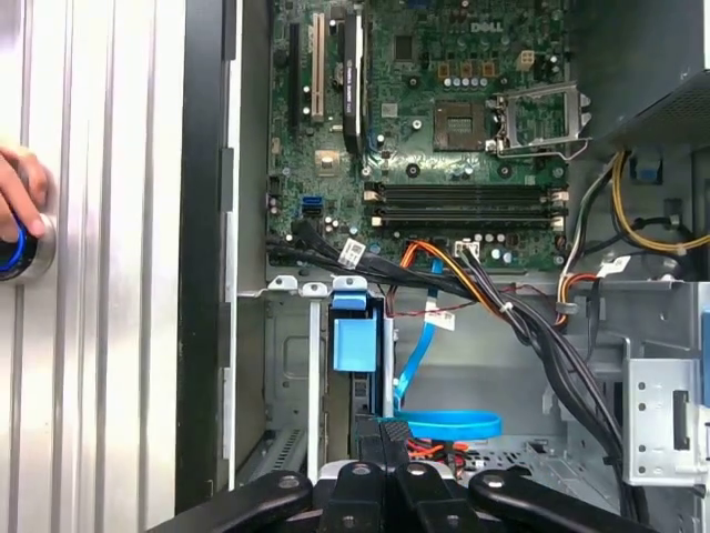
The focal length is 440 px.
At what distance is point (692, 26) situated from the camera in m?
0.227

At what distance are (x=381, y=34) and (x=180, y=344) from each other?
0.303m

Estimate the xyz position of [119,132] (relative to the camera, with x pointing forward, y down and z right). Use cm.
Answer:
(39.8, -12.6, -21.2)

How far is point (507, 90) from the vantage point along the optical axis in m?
0.359

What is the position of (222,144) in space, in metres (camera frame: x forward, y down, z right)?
(0.215, -0.062, -0.063)

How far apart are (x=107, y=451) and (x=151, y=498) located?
5.8 cm

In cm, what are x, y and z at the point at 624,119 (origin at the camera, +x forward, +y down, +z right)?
(28.9, -10.1, 18.0)

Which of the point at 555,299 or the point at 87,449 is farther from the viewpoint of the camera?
the point at 87,449

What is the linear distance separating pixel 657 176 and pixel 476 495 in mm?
363

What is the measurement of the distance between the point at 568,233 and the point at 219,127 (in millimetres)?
286

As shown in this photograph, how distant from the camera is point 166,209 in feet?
1.293

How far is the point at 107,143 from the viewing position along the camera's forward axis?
1.307 feet

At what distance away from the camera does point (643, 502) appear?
0.225 m

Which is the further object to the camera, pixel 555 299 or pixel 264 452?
pixel 555 299

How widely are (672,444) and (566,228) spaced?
193mm

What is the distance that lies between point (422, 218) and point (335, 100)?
0.123 meters

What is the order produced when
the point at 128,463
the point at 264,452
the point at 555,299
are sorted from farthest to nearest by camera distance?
the point at 128,463
the point at 555,299
the point at 264,452

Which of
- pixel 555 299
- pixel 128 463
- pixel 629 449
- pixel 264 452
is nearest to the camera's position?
pixel 629 449

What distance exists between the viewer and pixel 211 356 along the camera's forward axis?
0.686ft

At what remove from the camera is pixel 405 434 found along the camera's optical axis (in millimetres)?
152

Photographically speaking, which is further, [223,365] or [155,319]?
[155,319]

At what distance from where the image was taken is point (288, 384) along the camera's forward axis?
37.7 cm

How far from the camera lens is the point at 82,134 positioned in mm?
399
